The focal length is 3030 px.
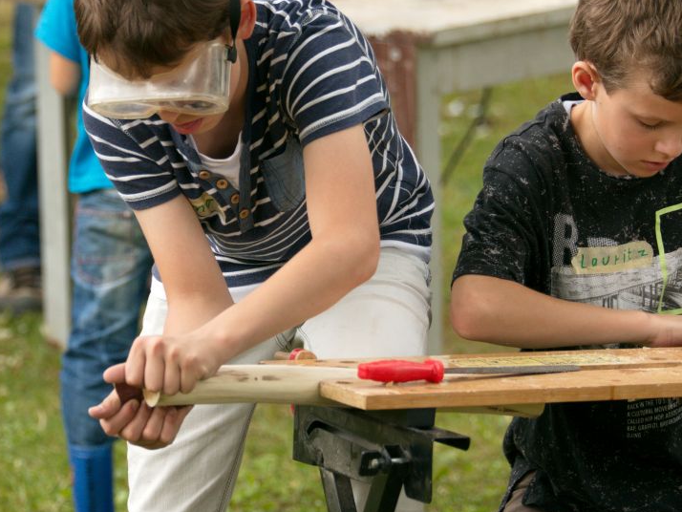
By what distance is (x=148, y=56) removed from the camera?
426 centimetres

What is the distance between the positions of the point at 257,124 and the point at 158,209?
210mm

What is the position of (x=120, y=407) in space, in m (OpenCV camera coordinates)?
(-0.29, 0.20, 4.03)

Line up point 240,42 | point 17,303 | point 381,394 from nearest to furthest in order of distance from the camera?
1. point 381,394
2. point 240,42
3. point 17,303

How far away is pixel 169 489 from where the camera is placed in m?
5.03

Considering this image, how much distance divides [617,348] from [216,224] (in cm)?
73

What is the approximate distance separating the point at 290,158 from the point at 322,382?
101 cm

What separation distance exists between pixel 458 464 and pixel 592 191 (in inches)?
136

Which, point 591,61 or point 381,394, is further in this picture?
point 591,61

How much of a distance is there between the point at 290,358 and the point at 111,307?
2852 millimetres

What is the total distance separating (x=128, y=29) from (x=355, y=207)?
1.72 ft

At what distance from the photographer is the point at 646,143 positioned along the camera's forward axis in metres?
4.60

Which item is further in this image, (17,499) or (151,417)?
(17,499)

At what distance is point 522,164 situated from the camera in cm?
473

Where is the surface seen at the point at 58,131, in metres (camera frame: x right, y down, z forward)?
(-0.88, -0.39, 9.48)

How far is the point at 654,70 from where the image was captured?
448 centimetres

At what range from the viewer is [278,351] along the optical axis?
520 cm

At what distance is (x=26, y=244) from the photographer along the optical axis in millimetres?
10766

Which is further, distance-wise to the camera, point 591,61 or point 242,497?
point 242,497

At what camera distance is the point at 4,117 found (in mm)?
10663

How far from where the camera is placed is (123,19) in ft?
13.9

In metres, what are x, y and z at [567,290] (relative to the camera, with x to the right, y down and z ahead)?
(0.36, 0.06, 4.87)

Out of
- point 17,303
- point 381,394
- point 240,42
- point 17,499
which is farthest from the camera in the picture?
point 17,303
